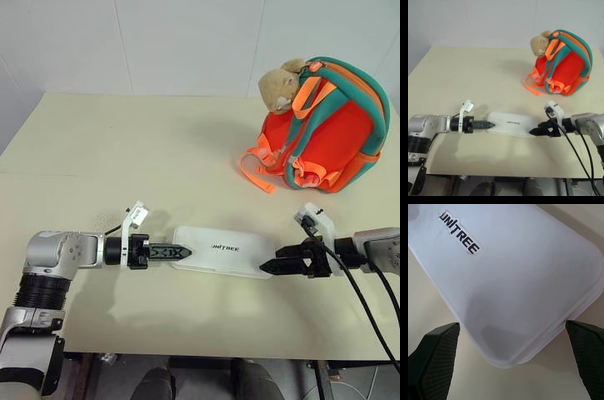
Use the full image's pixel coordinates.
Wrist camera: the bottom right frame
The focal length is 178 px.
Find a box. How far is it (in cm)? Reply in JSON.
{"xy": [502, 280], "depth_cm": 10.4}
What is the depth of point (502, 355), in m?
0.09
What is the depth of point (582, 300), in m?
0.09
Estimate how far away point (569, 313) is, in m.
0.09
